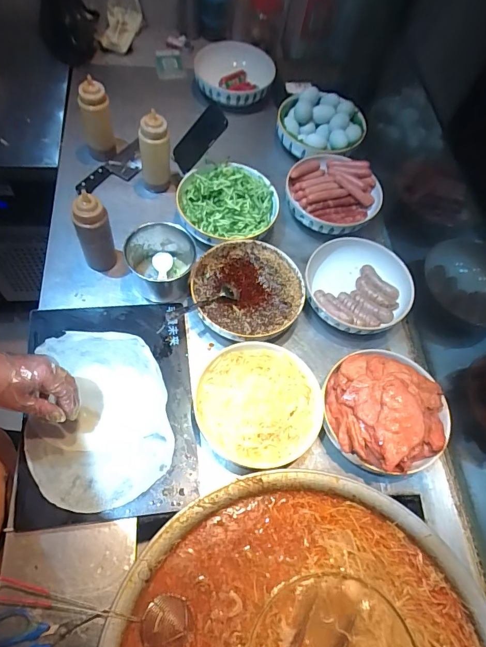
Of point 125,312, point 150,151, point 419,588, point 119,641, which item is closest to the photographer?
point 119,641

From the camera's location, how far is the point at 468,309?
90.1 cm

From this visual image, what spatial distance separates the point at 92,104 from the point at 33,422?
685 mm

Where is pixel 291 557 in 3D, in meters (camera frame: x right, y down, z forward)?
(0.075, 0.368, 0.591)

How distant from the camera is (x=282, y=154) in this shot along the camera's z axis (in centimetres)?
109.1

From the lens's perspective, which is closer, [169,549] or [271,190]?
[169,549]

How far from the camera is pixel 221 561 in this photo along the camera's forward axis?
573mm

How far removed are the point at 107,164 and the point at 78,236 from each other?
25.9 centimetres

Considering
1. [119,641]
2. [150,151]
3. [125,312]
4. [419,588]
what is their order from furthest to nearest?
[150,151], [125,312], [419,588], [119,641]

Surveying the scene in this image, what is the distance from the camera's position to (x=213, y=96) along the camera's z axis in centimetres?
112.7

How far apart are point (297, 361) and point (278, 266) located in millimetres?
226

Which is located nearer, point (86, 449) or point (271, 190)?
point (86, 449)

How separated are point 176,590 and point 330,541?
0.826ft

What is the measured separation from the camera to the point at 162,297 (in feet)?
2.708

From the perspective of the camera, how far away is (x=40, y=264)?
50.14 inches

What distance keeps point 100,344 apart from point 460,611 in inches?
29.12

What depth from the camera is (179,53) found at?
122.8cm

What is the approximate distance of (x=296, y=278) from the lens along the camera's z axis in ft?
2.746

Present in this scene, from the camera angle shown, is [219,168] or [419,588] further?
[219,168]

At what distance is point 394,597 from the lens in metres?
0.584

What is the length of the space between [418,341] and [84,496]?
72.7 centimetres

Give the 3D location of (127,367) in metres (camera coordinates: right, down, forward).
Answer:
(-0.221, 0.084, 0.727)

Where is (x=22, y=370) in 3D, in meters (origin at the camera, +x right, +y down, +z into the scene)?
(-0.297, 0.063, 0.504)
